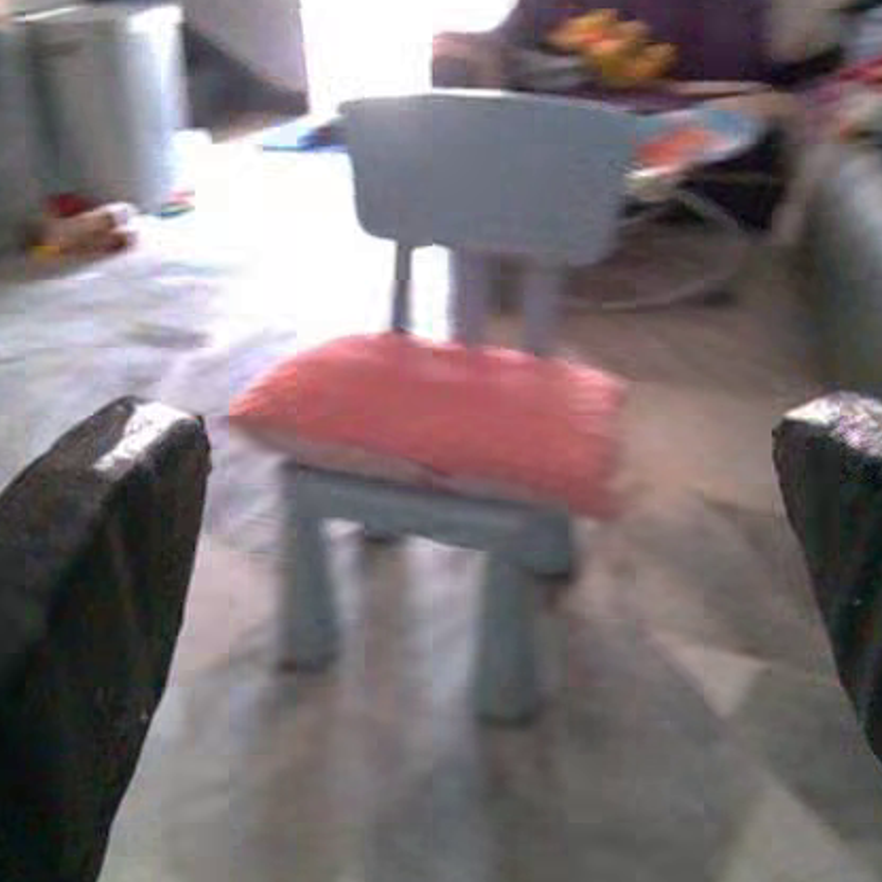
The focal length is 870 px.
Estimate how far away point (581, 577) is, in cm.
120.5
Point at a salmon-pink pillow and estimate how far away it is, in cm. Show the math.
Pixel: (397, 408)
Edges: (261, 381), (616, 444)
Apparent size = sqrt((616 - 261)^2 + (444 - 381)^2) = 361 px
Actual size: about 39.5 cm
Distance = focal length * actual size / apparent size = 870 * 39.5 / 361 = 95.2 cm
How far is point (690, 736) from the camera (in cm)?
98.3
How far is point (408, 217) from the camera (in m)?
1.06
